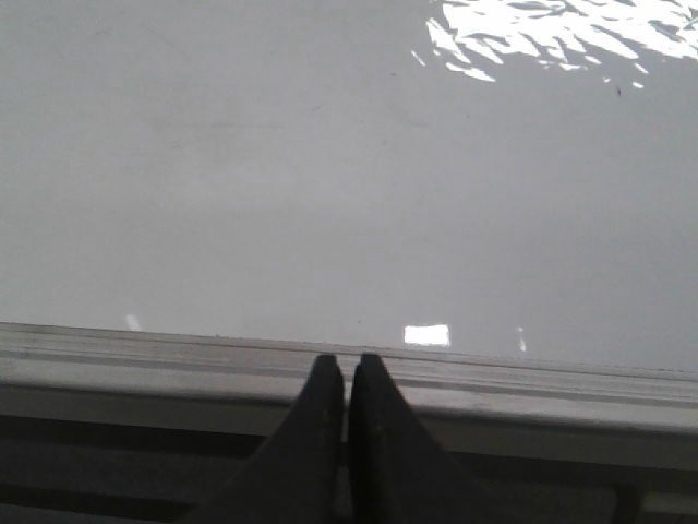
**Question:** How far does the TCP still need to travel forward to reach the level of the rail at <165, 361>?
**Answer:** 6 cm

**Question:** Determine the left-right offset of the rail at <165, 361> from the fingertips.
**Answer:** 6 cm left

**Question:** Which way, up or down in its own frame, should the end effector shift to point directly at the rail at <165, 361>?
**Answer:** down

